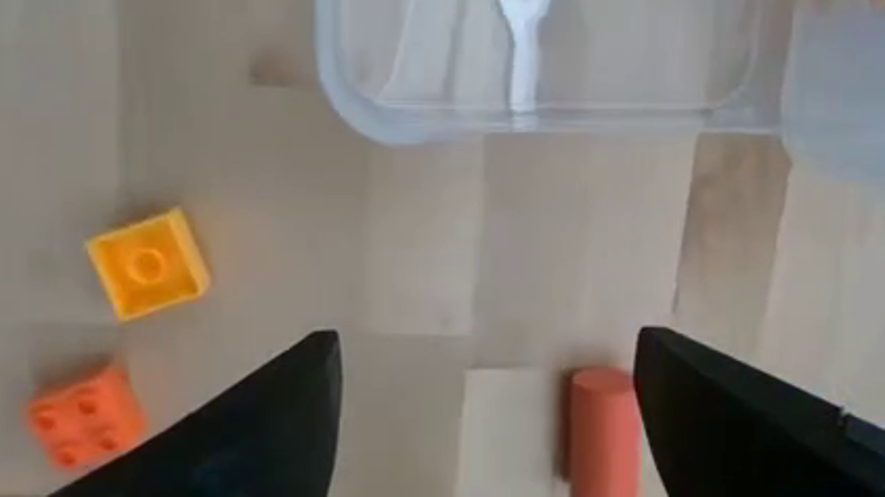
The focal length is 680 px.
### Tell me how wide the small yellow block @ 145,254 is. Round it.
about 0.03 m

### Could you estimate how far the orange cylinder block @ 602,401 is from the camera? Round it.
about 0.28 m

